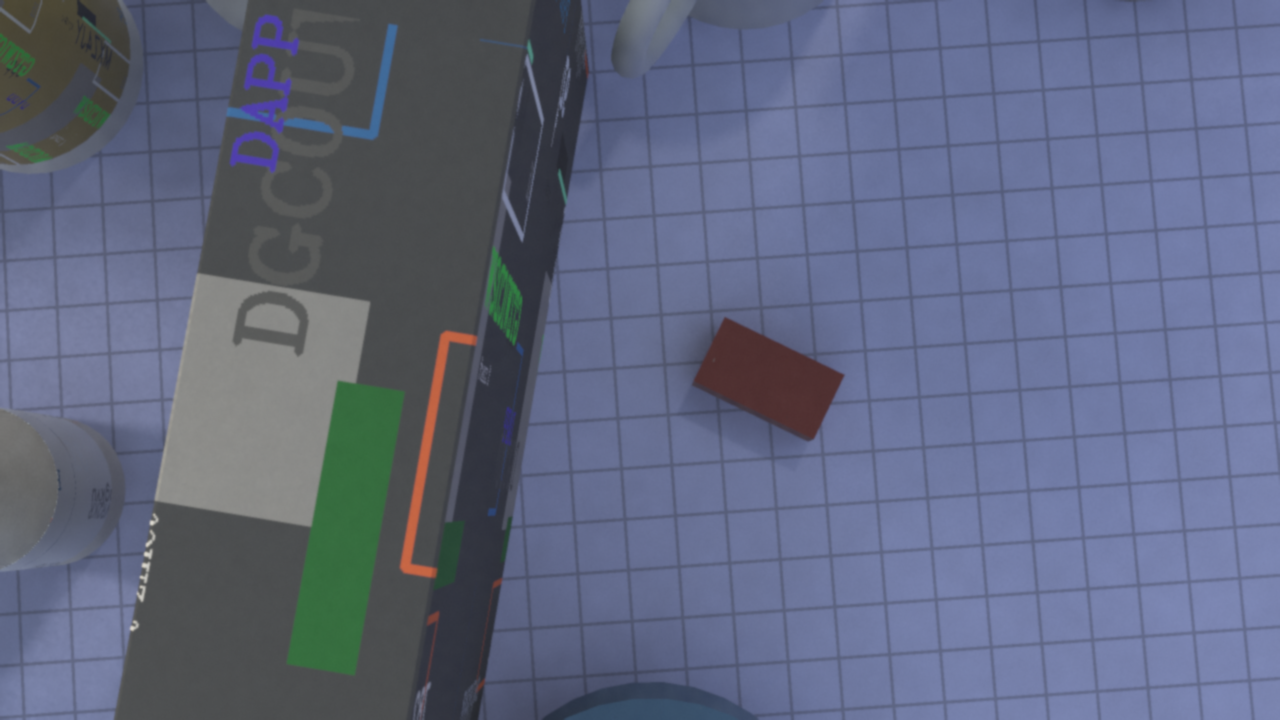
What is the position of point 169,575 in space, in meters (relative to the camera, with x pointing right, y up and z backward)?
(-0.094, -0.043, -0.360)

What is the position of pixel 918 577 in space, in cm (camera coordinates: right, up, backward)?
(8.6, -6.7, -55.7)

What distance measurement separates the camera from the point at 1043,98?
569mm

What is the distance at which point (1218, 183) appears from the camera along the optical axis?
567 mm

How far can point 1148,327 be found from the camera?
0.563 m

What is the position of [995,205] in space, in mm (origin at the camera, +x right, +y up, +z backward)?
(112, 49, -566)

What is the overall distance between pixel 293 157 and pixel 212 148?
0.212 m

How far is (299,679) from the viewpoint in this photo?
1.177 ft

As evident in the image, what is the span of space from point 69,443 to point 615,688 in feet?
0.578

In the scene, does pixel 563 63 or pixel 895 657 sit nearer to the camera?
pixel 563 63

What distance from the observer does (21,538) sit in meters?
0.480

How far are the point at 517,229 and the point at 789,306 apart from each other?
168 mm

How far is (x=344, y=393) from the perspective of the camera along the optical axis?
36.3 centimetres

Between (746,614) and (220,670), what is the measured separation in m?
0.230

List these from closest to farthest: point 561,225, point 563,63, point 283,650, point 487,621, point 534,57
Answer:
point 283,650, point 534,57, point 563,63, point 487,621, point 561,225

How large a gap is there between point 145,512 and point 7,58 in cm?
15.4

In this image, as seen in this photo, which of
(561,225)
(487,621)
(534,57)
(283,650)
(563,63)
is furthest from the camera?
(561,225)

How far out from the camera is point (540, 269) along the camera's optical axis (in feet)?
1.652

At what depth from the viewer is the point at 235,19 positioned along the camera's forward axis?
55.3 centimetres

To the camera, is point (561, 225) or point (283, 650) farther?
point (561, 225)

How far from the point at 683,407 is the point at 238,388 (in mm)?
219

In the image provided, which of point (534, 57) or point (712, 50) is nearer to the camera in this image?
point (534, 57)

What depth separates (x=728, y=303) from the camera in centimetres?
56.4
